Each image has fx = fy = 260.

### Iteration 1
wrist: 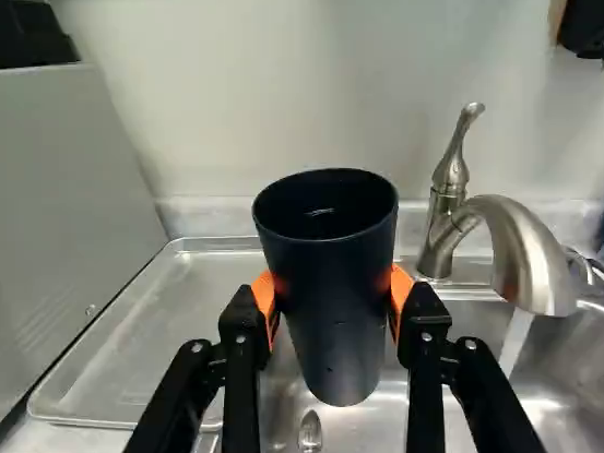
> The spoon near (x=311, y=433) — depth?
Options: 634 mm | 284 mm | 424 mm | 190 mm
424 mm
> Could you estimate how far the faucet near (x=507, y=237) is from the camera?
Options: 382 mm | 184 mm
184 mm
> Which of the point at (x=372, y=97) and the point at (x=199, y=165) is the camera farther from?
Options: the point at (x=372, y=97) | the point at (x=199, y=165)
the point at (x=199, y=165)

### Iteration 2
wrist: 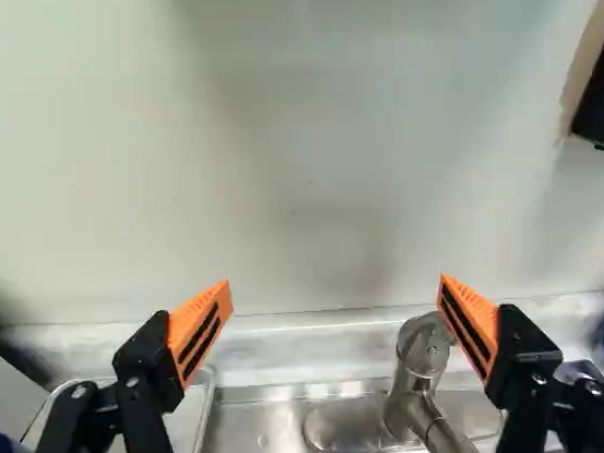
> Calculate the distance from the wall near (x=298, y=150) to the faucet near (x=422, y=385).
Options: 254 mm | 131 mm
254 mm
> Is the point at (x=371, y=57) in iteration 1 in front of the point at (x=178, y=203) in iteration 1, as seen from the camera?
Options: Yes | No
Yes
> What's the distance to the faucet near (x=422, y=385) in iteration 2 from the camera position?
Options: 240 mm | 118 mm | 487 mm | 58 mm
240 mm
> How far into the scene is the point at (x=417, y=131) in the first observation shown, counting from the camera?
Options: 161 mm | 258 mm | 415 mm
415 mm
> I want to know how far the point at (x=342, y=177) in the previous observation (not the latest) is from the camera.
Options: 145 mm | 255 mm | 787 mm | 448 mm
145 mm
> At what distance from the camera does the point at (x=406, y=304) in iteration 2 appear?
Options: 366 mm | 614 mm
366 mm
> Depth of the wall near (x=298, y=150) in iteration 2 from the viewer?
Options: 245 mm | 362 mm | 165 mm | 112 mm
245 mm
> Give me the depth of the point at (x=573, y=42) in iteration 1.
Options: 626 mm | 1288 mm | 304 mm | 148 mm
304 mm
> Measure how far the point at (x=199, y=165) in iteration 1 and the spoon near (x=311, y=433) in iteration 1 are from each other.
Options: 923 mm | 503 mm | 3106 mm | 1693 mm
503 mm
